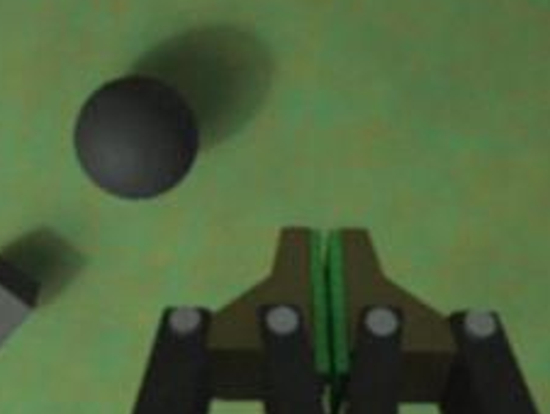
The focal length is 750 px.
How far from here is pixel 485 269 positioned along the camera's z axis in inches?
12.73

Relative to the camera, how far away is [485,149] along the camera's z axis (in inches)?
12.06

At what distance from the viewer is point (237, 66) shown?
0.907 feet

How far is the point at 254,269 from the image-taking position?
0.303 meters

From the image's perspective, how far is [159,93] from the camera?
24.2 centimetres
